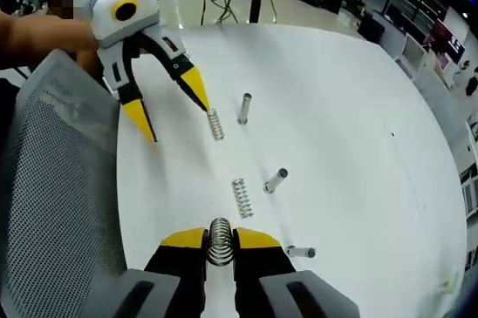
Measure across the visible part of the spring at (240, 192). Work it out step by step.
True size ~ 5.3 cm
Edges: (236, 178), (247, 217)
Apparent size = sqrt((247 - 236)**2 + (217 - 178)**2) = 41 px
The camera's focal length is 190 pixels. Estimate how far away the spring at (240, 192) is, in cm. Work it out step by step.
Depth = focal length * true size / apparent size = 190 * 5.3 / 41 = 24.6 cm
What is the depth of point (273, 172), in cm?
25.3
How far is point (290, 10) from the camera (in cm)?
261.8
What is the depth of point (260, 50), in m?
0.41
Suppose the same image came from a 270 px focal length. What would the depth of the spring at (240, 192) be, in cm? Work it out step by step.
Depth = focal length * true size / apparent size = 270 * 5.3 / 41 = 34.9 cm
